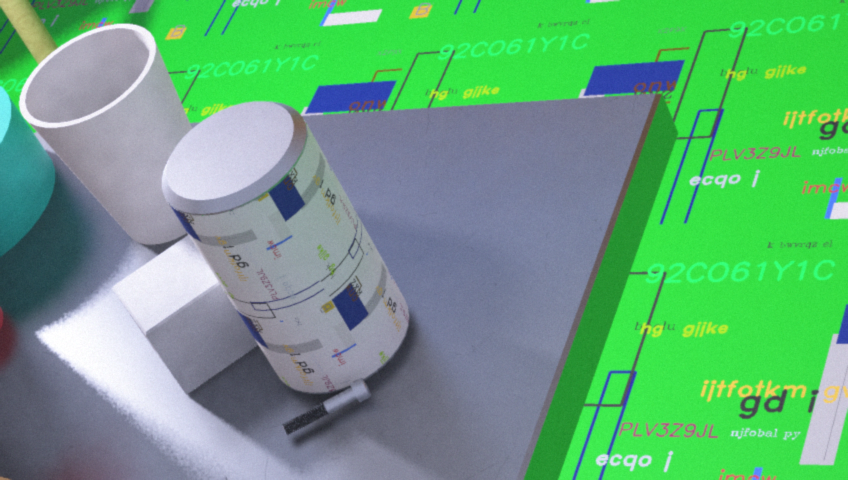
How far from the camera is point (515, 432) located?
88.5 centimetres

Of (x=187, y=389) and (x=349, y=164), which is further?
(x=349, y=164)

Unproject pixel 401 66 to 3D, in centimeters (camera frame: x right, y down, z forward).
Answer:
(-2.4, -18.6, 230.2)

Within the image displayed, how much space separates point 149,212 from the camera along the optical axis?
105.0cm

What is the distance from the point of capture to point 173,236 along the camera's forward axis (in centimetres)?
106.4

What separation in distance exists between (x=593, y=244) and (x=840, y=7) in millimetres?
1216

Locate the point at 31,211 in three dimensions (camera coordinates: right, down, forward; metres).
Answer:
(-0.204, -0.015, 1.118)

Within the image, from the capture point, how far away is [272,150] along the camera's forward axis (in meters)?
0.875

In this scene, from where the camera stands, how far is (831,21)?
208.6 cm

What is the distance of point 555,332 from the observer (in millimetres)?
918

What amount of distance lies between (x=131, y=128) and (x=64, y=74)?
0.217 ft

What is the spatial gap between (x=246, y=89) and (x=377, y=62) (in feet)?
0.524

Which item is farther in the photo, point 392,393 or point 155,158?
point 155,158

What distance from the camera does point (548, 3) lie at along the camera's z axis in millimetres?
2282

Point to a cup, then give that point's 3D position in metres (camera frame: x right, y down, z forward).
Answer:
(117,133), at (-0.144, -0.050, 1.011)

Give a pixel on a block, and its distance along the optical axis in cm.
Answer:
(185, 315), 95.7 cm

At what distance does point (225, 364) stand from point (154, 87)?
0.455ft

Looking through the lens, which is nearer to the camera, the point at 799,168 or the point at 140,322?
the point at 140,322

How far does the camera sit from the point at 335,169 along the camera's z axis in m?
1.057
